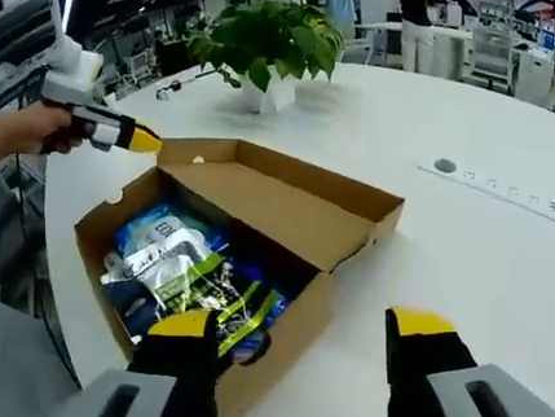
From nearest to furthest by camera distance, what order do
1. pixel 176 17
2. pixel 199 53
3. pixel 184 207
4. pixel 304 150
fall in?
pixel 184 207 < pixel 304 150 < pixel 199 53 < pixel 176 17

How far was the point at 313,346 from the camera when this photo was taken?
0.764 ft

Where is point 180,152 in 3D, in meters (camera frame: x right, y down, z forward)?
(-0.147, -0.083, 0.387)

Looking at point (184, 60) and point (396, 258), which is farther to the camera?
point (184, 60)

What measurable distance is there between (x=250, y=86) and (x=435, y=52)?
270.9 centimetres

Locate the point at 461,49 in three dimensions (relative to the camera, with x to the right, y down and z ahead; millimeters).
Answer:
(2098, -1824, 2225)

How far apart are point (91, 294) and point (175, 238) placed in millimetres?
181

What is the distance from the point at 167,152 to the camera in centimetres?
37.0

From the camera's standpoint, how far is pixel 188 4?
4.837m

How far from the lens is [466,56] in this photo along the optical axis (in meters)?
2.261

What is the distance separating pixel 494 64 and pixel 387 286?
117.15 inches

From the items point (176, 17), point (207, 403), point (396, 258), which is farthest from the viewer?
point (176, 17)

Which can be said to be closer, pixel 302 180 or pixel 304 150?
pixel 302 180

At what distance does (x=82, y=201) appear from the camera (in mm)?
521

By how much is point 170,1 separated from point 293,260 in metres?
7.005

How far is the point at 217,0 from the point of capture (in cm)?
490.0

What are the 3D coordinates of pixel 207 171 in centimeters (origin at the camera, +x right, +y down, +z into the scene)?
(-10.1, -5.2, 38.1)

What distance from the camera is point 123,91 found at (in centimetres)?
430.7

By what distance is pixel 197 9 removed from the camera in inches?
196.21

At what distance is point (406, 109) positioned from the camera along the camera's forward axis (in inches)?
22.80

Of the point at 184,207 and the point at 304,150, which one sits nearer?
the point at 184,207

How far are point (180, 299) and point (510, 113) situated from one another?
83.9 cm

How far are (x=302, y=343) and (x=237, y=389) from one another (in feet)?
0.237
